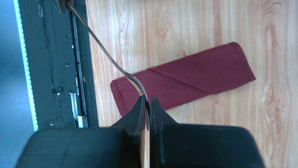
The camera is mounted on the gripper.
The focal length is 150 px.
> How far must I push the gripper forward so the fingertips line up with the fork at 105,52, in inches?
Around 6.8 inches forward.
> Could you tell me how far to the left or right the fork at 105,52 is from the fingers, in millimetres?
From here, 90 millimetres to the left.
